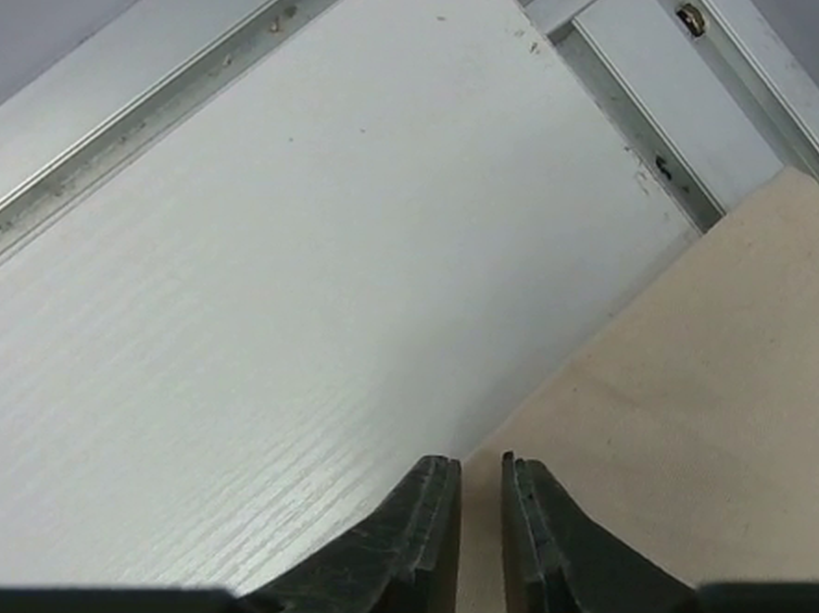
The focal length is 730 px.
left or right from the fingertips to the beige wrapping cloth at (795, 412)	right
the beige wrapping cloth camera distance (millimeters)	168
